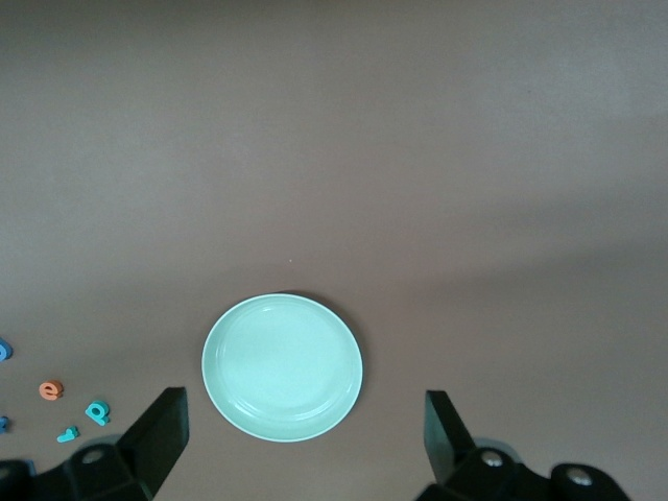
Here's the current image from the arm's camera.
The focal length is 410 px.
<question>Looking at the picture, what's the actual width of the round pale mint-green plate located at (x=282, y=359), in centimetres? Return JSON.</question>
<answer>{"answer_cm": 19.7}</answer>
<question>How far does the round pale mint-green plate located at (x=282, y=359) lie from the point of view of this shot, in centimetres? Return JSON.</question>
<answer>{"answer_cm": 51.2}</answer>
